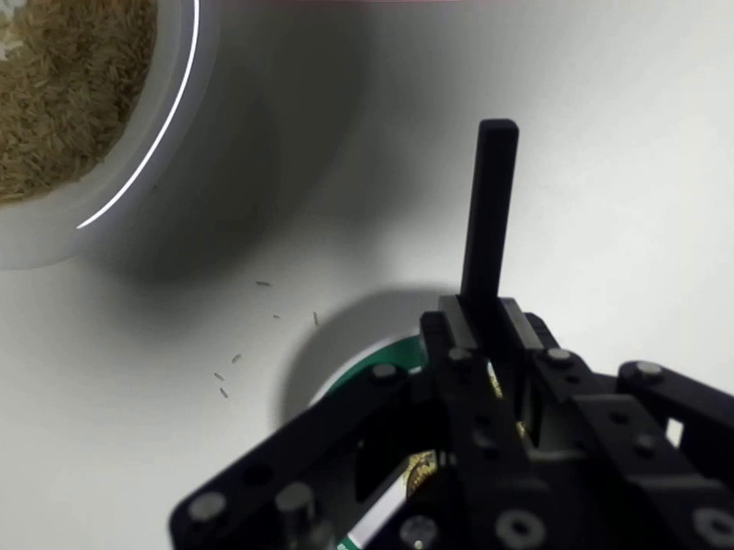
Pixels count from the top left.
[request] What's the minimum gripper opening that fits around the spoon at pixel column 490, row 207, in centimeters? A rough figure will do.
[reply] Best guess: 1 centimeter.
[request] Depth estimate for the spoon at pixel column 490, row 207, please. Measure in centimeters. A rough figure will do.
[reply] I'd say 16 centimeters.
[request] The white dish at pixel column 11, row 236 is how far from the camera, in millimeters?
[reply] About 264 millimeters from the camera.
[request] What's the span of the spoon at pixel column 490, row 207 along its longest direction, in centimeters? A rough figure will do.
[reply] 6 centimeters.
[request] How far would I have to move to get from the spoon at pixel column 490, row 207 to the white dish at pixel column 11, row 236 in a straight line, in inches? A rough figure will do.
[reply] Approximately 9 inches.
